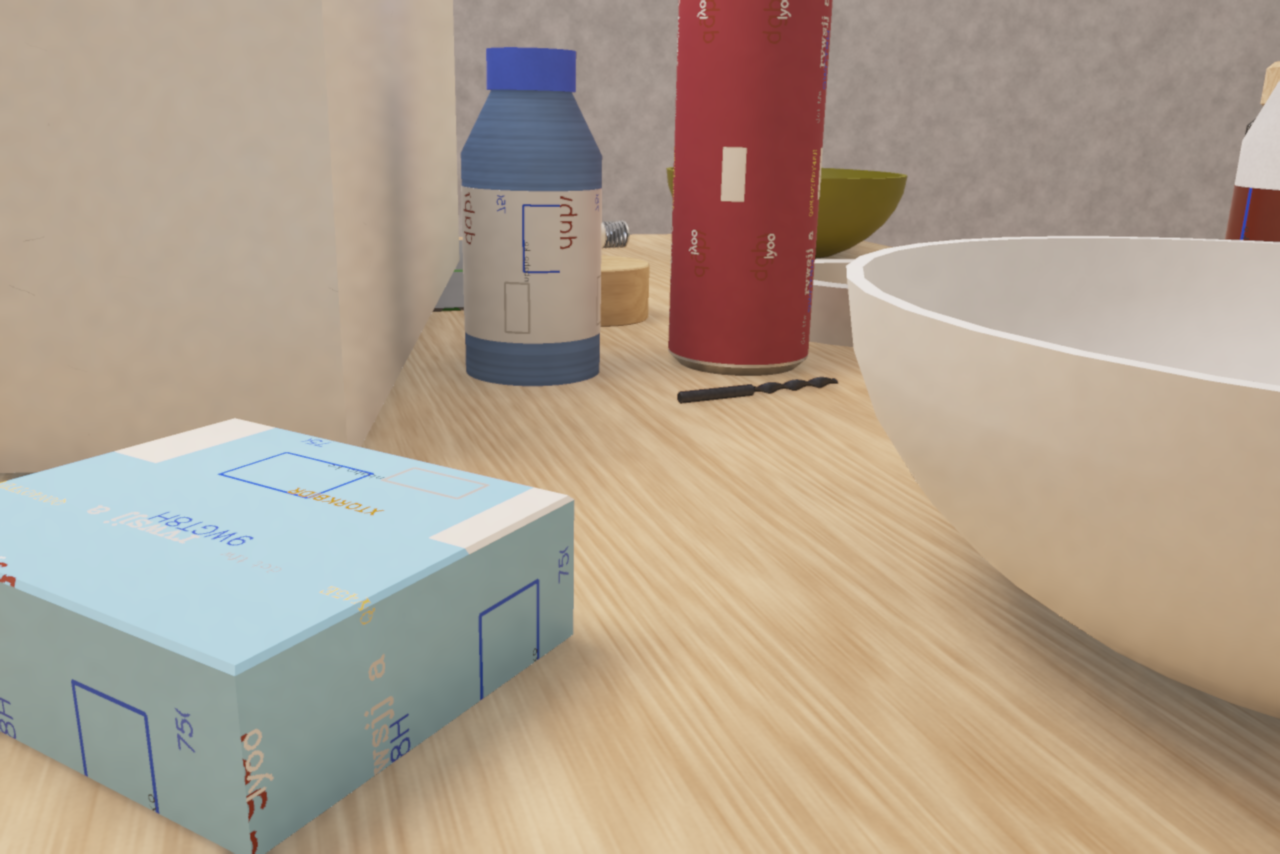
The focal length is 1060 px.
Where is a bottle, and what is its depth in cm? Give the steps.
Position in the image: (531, 225)
Endpoints: (531, 48), (531, 385)
Size in pixels = 385 − 48 = 337 px
True size ≈ 10.9 cm
Distance from the camera = focal length × true size ÷ size in pixels = 1060 × 10.9 ÷ 337 = 34.3 cm
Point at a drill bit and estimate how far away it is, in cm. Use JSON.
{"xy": [750, 389], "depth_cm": 35.3}
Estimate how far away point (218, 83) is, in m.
0.240
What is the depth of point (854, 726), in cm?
16.3
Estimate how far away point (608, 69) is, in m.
3.298
